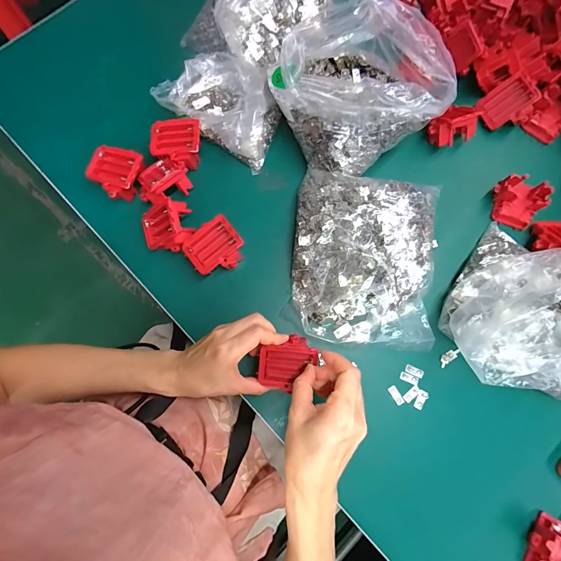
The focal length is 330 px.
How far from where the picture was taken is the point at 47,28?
50.6cm

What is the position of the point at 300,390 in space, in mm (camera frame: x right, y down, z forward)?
(20, 111, 332)

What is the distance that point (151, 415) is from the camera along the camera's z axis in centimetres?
37.3

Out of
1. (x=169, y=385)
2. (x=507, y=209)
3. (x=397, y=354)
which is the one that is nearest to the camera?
(x=169, y=385)

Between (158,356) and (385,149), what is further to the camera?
(385,149)

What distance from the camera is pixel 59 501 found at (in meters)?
0.223

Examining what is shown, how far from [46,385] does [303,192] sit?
375mm

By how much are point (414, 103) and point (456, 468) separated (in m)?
0.432

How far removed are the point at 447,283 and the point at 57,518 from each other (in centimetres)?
45.5

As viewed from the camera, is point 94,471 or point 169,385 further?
point 169,385

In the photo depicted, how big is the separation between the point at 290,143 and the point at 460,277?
29.0cm

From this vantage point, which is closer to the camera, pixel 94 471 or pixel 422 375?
pixel 94 471

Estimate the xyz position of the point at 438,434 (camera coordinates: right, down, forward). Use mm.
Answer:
(201, 197, 421)

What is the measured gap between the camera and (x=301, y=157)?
456 mm

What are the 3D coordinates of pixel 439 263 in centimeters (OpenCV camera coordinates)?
(21.7, -2.3, 45.0)

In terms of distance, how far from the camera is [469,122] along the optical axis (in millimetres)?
449

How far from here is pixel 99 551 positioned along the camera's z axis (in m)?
0.214

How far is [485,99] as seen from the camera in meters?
0.484

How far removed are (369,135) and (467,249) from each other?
0.204 metres

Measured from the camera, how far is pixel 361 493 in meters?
0.418

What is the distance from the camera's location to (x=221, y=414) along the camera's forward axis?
414 millimetres

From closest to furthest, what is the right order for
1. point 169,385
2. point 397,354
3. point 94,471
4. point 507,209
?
1. point 94,471
2. point 169,385
3. point 397,354
4. point 507,209

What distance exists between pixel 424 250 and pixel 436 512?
12.54 inches
